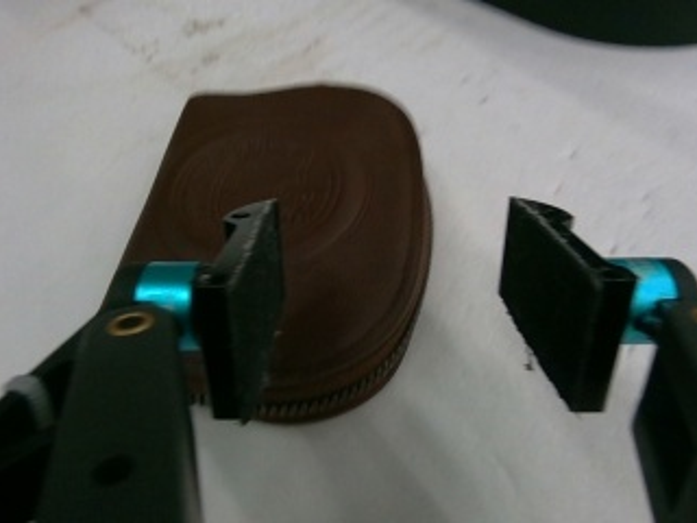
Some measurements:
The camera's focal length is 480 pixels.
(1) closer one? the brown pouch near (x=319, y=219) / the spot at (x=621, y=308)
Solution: The spot at (x=621, y=308)
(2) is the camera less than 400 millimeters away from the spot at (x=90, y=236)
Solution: Yep
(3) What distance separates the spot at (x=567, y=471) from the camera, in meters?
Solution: 0.114 meters
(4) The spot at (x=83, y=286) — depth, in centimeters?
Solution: 15.6 centimeters
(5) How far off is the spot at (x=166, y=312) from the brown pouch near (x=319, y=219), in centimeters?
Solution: 6.1 centimeters
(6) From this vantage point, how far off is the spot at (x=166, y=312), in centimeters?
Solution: 7.2 centimeters
